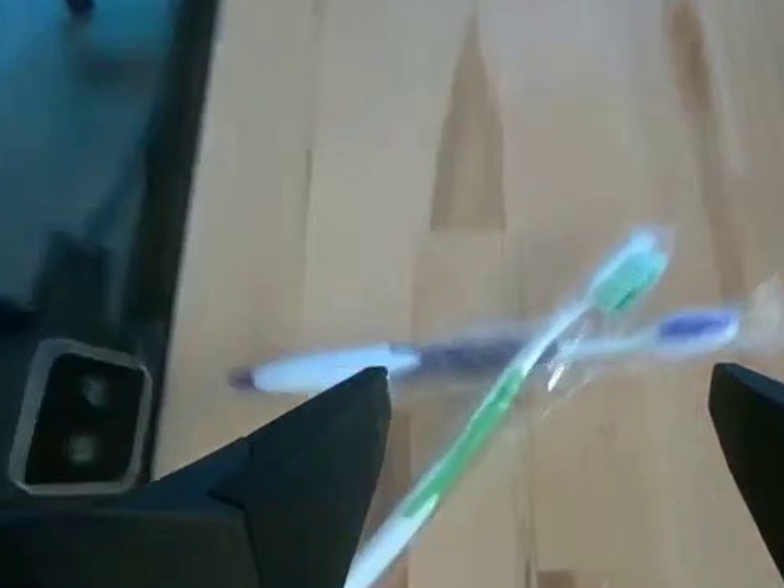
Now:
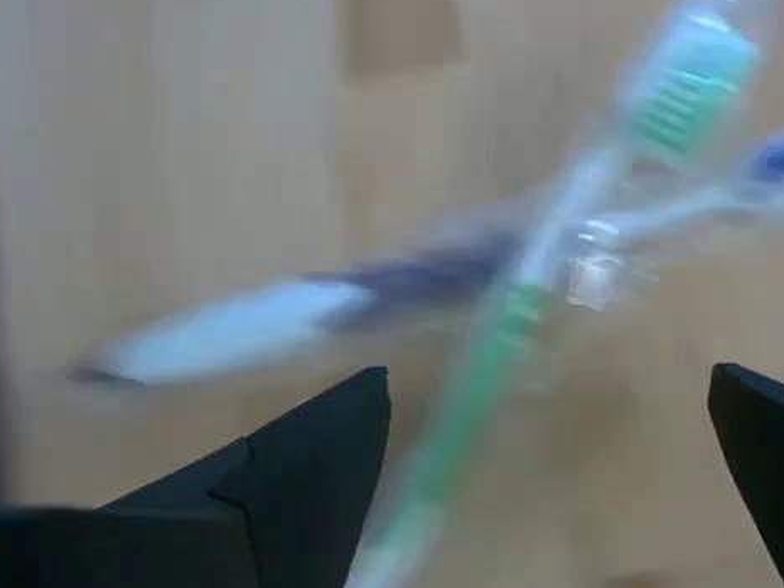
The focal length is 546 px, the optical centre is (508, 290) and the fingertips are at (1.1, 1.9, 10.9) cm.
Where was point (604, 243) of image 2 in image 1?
[571, 357]
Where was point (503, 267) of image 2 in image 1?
[506, 361]
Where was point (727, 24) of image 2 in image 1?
[653, 249]
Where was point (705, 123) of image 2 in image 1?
[635, 300]
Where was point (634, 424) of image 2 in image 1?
[573, 470]
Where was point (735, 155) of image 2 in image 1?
[652, 318]
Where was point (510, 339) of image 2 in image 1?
[503, 405]
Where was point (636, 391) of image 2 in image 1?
[576, 450]
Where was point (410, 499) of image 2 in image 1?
[425, 491]
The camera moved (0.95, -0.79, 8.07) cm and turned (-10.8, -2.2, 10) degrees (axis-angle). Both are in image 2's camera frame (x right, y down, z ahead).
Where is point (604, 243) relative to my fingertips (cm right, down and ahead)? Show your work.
In image 1: (571, 357)
Lens distortion: small, but there's too little parallax to triangulate reliably
Estimated depth ≈ 12.1 cm
Right of the camera = (x - centre x) * depth / focal length = (604 - 508) * 12.1 / 546 = 2.1 cm
Down from the camera = (y - centre y) * depth / focal length = (243 - 290) * 12.1 / 546 = -1.0 cm
From the fingertips = (right, down, depth) - fingertips = (2.1, -1.0, 12.1) - (1.1, 1.9, 10.9) = (1.0, -2.9, 1.2) cm
Would closing now pinch that exact spot? no
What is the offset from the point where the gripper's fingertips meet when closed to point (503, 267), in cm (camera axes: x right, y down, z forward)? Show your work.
In image 1: (506, 361)
Lens distortion: small
Without the rotation = (506, 361) rotated by (10.8, 2.2, -10) degrees = (530, 256)
Shift in x = 530 - 503 = 27 px
Pixels from centre = 530 - 508 = 22 px
Depth = (focal length * move right - pixels from centre * move ahead) / shift = (546 * 0.95 - 22 * 8.07) / 27 = (518.7 - 177.54) / 27 = 341.16 / 27 = 12.6 cm
Right of the camera = (x - centre x) * depth / focal length = (503 - 508) * 12.6 / 546 = -0.1 cm
Down from the camera = (y - centre y) * depth / focal length = (267 - 290) * 12.6 / 546 = -0.5 cm
From the fingertips = (right, down, depth) - fingertips = (-0.1, -0.5, 12.6) - (1.1, 1.9, 10.9) = (-1.2, -2.4, 1.7) cm
Would closing now pinch that exact spot? no
